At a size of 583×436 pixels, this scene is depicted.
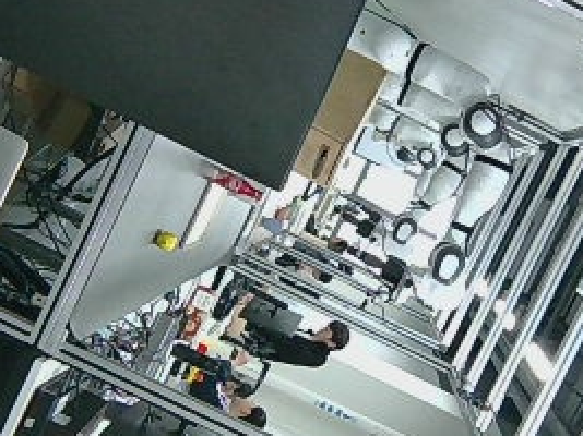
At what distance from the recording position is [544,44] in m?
2.610

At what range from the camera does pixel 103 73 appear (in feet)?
2.393

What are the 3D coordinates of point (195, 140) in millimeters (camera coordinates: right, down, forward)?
(-67, -54, 723)

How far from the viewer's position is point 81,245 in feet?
7.104

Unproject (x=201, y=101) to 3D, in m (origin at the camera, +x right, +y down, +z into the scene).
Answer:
(-0.061, -0.081, 0.716)

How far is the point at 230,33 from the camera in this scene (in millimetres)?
701

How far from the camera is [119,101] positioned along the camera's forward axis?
731 millimetres

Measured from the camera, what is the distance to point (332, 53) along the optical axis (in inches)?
27.26

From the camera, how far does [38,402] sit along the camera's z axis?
2278 mm

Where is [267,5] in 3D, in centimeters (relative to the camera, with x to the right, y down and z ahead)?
(-1.5, -14.2, 69.1)

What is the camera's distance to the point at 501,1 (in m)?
2.373

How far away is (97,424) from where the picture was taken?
8.155 feet
